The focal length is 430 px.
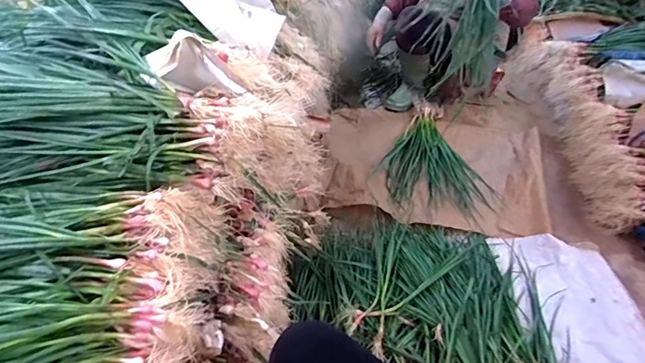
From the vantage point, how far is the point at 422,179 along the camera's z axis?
146.4cm

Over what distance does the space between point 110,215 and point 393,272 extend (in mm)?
673

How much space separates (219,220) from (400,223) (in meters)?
0.730

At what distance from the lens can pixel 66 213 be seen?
2.097 ft

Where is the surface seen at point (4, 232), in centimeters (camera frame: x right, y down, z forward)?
(-43.8, 7.0, 59.6)

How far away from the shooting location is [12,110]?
0.707 metres

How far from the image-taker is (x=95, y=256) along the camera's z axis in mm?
615

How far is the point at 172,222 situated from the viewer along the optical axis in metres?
0.654

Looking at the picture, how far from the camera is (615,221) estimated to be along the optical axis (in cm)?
126.6

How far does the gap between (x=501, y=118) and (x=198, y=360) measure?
157.9 centimetres

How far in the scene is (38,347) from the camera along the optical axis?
20.84 inches

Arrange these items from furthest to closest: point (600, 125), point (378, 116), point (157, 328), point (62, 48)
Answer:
1. point (378, 116)
2. point (600, 125)
3. point (62, 48)
4. point (157, 328)

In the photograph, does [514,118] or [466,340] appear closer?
[466,340]

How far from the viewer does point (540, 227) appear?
4.356ft

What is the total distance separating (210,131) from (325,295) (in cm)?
51.4

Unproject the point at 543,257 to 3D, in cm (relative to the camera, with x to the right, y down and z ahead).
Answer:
(62.2, 21.3, 121.7)

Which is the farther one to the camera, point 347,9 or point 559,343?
point 347,9

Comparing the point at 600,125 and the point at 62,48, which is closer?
the point at 62,48

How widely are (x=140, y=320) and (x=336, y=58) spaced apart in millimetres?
1063

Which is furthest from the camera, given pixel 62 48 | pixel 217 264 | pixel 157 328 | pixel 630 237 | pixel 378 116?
pixel 378 116

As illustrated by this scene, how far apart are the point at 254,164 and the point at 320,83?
1.296ft

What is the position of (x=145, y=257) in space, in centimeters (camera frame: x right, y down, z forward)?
(-25.8, 11.0, 63.0)

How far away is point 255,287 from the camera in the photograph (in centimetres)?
75.3
